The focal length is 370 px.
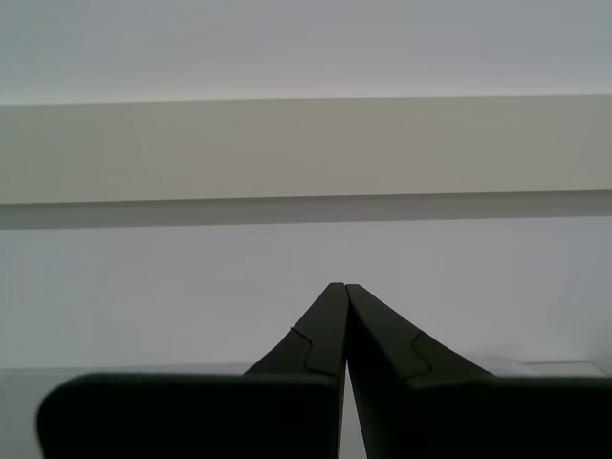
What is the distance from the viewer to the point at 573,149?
0.432m

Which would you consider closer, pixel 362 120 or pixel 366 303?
pixel 366 303

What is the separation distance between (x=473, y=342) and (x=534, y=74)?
1.275ft

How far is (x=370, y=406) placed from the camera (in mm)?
76

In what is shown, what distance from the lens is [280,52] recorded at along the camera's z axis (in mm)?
419

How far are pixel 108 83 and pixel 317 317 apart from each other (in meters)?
0.464

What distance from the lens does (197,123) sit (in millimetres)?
415

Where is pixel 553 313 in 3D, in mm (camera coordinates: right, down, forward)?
(366, 124, 562)

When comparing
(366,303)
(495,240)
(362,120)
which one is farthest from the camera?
(495,240)

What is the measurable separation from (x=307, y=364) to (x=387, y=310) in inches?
1.27

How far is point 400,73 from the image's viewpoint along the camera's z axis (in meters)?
0.428

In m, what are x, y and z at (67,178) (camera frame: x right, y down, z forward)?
(-0.292, -0.064, 0.437)

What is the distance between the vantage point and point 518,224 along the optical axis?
51.3cm

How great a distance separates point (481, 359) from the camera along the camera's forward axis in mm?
587

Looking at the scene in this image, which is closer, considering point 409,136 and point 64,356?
point 409,136

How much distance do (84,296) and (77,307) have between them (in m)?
0.023

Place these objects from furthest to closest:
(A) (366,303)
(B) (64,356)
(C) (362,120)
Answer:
(B) (64,356), (C) (362,120), (A) (366,303)

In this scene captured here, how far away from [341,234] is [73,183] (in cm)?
34.2

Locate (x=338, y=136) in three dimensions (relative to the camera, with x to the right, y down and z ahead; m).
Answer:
(0.029, -0.109, 0.423)

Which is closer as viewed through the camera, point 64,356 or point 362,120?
point 362,120

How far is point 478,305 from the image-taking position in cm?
55.7

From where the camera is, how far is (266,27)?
1.350 feet

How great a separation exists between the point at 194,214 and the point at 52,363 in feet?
1.162
